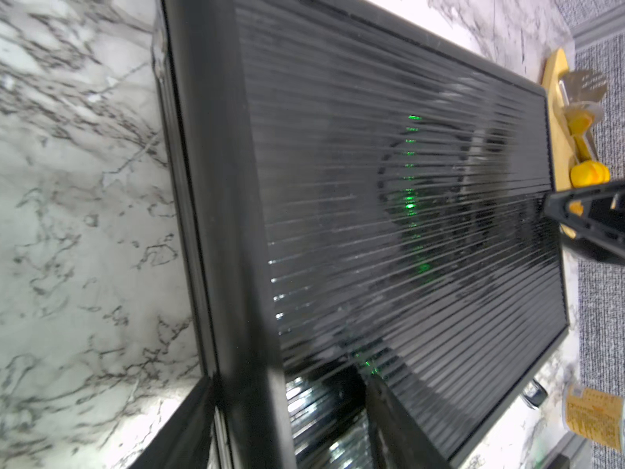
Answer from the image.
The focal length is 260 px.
With respect to the gripper tips, the lateral displacement of the lid at (388, 203) is 1.7 inches right.
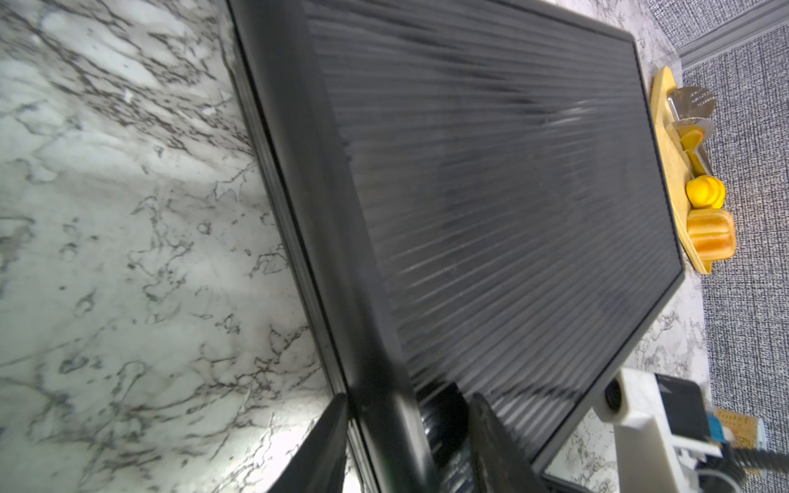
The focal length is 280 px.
With respect to the gripper tips, the lateral displacement of the case at (491, 191) is 1.4 inches right.
